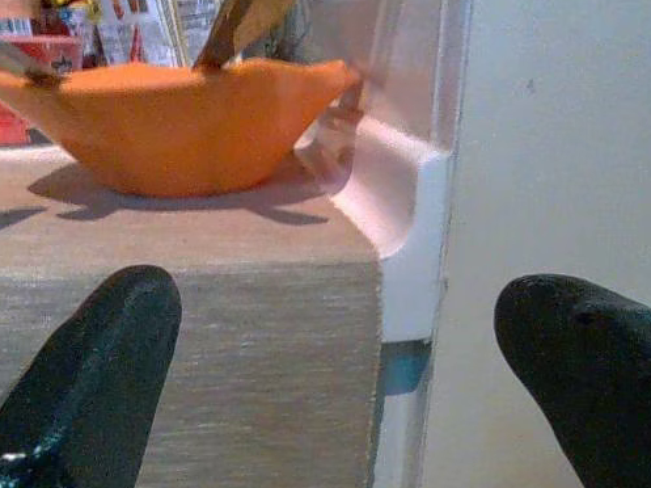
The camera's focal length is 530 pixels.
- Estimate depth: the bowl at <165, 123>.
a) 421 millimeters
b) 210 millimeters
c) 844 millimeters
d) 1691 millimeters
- b
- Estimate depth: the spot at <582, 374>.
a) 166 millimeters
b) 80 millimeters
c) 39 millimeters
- b
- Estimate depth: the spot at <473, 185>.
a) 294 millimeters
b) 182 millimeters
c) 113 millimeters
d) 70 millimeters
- b
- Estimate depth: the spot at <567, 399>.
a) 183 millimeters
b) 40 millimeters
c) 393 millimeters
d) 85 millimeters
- d
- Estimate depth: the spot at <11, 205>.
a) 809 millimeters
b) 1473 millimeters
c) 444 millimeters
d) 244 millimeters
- d
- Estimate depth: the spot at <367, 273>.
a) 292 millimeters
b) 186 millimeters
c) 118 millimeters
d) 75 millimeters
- b
